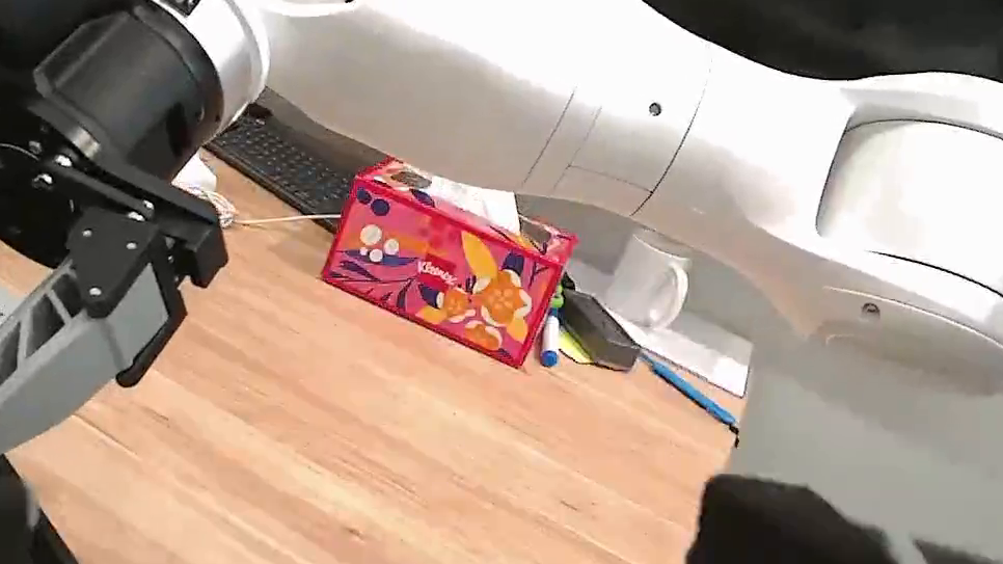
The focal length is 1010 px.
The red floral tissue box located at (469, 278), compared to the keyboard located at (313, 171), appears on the right side in the image.
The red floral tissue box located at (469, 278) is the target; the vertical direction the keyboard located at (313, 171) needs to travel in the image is down.
